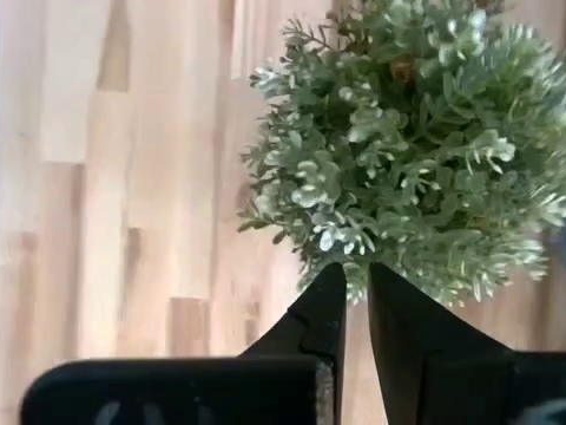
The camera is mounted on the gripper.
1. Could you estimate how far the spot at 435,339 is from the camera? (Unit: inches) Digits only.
2.4
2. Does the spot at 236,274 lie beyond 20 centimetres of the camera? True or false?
True.
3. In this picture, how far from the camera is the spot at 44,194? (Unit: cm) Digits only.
38.8
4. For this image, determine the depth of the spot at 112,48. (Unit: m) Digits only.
0.373
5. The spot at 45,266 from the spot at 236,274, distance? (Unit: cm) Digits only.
18.6
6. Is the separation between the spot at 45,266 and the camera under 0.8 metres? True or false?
True.
